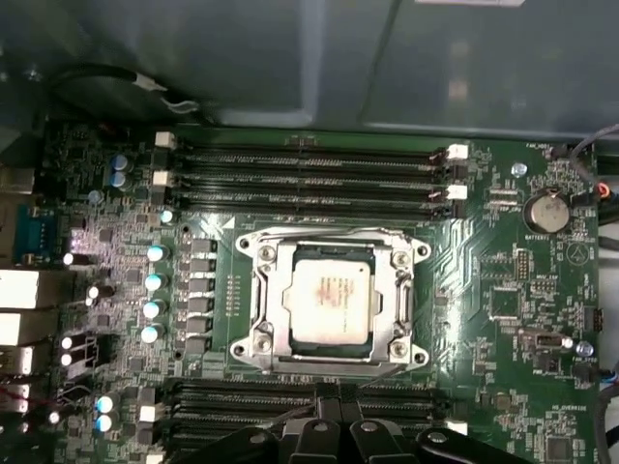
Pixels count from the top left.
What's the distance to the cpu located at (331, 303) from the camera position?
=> 194 mm
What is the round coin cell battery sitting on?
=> The coin cell battery is sitting on the circuit board, near its right side.
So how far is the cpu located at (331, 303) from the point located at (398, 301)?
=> 35 mm
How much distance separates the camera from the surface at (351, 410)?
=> 124 mm
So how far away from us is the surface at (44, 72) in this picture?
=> 154 mm
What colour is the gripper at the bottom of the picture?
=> The gripper is black.
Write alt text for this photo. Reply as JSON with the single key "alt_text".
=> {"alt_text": "Overhead view of a computer motherboard with a processor in its socket, rows of memory slots, and a black gripper at the bottom edge."}
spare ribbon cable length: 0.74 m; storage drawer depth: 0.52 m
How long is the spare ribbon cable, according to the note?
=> 0.74 m
